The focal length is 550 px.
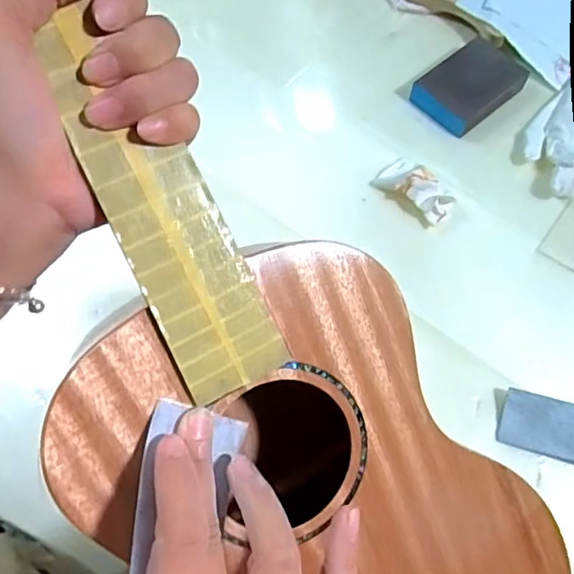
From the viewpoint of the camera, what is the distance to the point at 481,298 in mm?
487

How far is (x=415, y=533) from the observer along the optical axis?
27.5 cm

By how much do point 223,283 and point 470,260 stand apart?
0.324 m

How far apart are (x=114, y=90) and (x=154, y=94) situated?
15 mm

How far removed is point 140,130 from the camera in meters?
0.212

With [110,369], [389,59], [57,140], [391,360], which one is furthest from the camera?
[389,59]

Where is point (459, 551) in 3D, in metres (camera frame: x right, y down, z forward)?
(0.089, 0.136, 0.283)

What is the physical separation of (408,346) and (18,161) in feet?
0.620

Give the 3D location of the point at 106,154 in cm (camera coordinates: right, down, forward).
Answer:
(-7.1, -5.3, 21.6)

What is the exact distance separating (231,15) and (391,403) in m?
0.560

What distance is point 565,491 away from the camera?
40.6 centimetres

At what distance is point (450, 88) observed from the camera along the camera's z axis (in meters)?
0.541

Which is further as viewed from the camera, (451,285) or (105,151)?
(451,285)

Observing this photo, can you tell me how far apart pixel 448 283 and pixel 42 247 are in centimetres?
36.8

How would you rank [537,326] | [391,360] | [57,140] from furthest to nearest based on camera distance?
[537,326] → [391,360] → [57,140]

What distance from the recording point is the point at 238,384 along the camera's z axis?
9.36 inches

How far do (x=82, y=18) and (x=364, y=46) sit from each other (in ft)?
1.521

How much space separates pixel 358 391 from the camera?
0.857 feet

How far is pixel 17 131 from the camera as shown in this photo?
0.641 ft

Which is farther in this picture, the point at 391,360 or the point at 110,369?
the point at 391,360

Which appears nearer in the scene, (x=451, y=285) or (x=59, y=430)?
(x=59, y=430)

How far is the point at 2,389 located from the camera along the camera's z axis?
1.508 ft

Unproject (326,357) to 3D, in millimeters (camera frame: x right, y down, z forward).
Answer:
(18, 33, 254)
